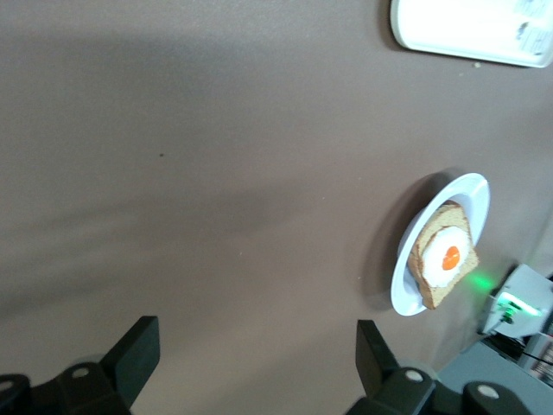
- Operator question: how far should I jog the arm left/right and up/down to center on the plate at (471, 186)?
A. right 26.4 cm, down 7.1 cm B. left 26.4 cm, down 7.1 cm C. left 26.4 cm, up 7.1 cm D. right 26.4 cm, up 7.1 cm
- D
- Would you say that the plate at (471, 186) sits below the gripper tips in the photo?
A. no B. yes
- A
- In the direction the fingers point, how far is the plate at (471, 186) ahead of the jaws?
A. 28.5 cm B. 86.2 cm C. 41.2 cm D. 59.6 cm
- A
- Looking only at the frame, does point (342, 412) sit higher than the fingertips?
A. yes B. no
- B
